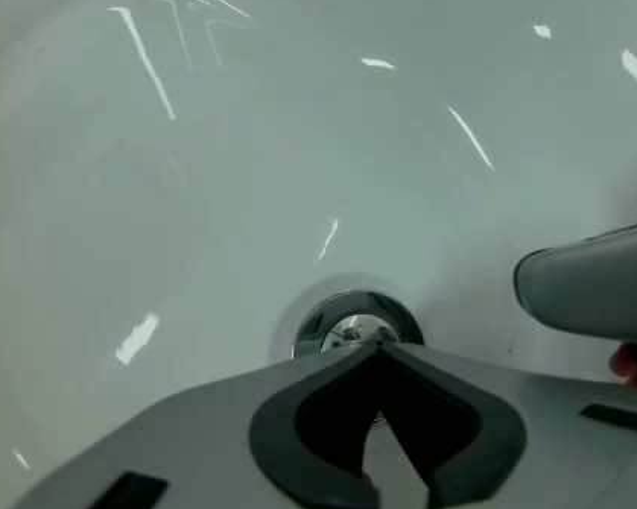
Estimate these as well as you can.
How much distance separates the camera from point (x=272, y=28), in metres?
The depth is 0.132 m.

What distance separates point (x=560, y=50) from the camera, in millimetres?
Around 74 mm.

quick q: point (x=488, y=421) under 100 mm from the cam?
yes

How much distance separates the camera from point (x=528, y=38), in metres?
Point (x=528, y=38) sits about 0.083 m away.

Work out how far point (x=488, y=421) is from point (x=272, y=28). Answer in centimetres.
It comes to 25.0 cm.

